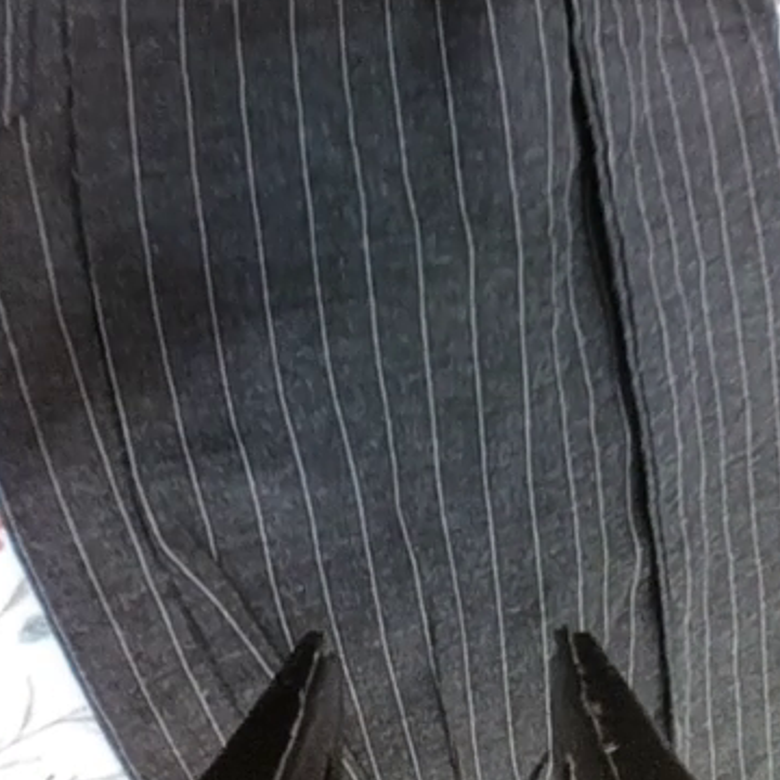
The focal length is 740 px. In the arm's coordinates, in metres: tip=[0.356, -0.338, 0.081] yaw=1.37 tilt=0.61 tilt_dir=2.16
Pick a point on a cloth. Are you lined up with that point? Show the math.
Cloth: pixel (382, 308)
Going straight down, the gripper lands at: (308, 516)
Gap right in the picture ~ 0.018 m
Gap up in the picture ~ 0.046 m
Picture right, in the arm's axes = (cos(yaw), sin(yaw)) = (cos(1.37), sin(1.37)) = (0.199, 0.980)
Picture up, in the arm's axes = (-sin(yaw), cos(yaw)) = (-0.980, 0.199)
Move = gap right * picture right + gap up * picture up = 0.018 * (0.199, 0.980) + 0.046 * (-0.980, 0.199) = (-0.041, 0.027) m
New position = tip + move = (0.356, -0.338) + (-0.041, 0.027) = (0.315, -0.311) m
Length of the move = sqrt((-0.041)**2 + 0.027**2) = 0.049 m
Lined up (within 0.02 m)? 0.049 >= 0.02, so no
